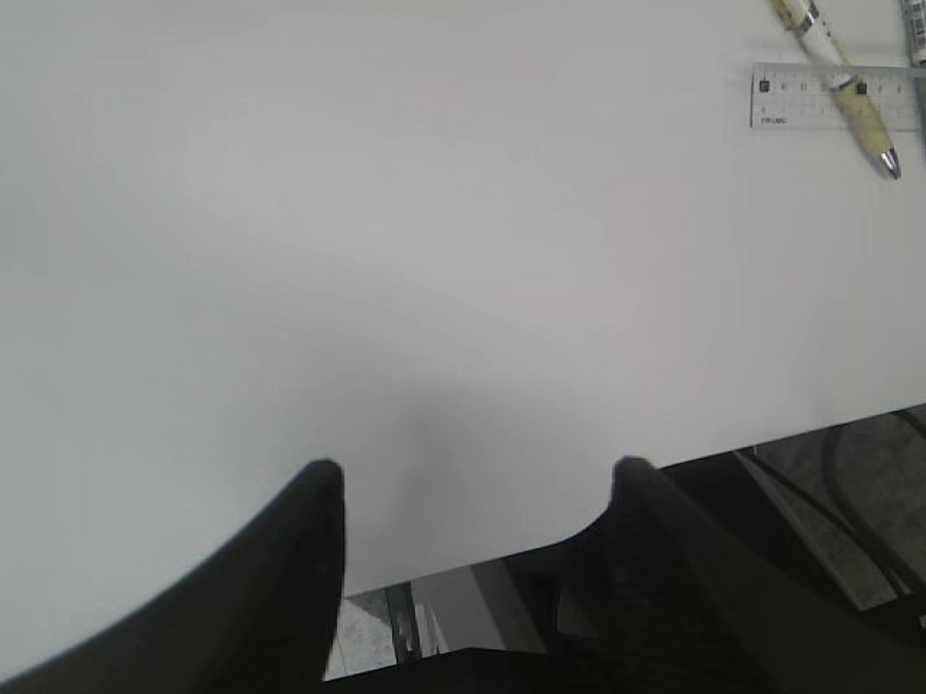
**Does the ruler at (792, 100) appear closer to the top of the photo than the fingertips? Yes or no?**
yes

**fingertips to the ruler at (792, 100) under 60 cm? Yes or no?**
yes

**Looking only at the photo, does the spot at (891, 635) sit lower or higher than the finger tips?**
lower

